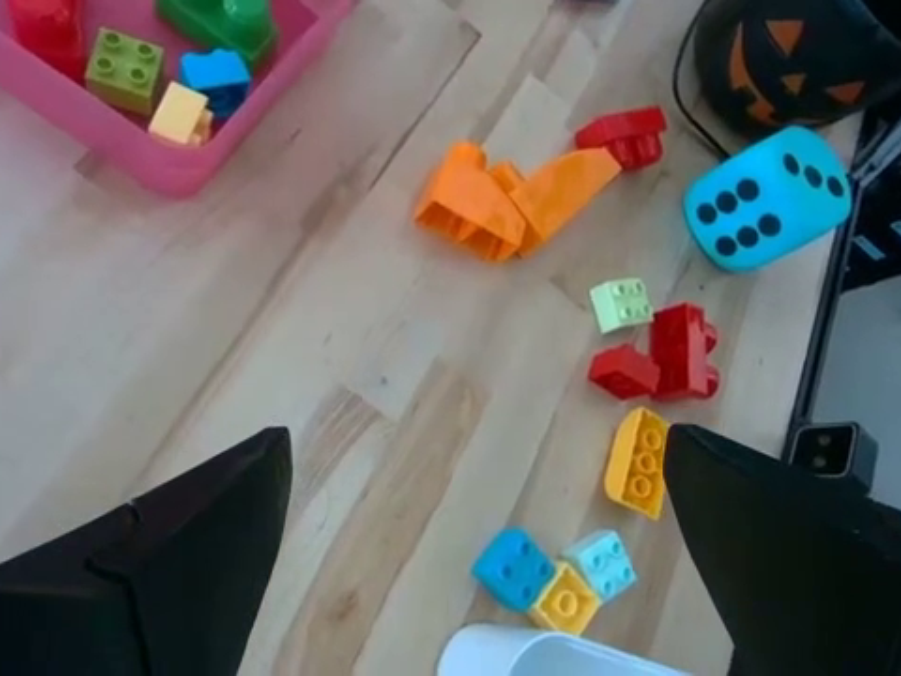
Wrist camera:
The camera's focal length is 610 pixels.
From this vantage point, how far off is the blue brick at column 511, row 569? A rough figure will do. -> 331 millimeters
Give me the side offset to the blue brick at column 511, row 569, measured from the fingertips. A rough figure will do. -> right 35 millimeters
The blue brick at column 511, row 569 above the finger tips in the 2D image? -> no
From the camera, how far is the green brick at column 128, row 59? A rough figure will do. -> 316 millimeters
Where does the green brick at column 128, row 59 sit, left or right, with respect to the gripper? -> left
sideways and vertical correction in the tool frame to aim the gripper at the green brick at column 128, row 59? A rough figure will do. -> left 168 millimeters and up 88 millimeters
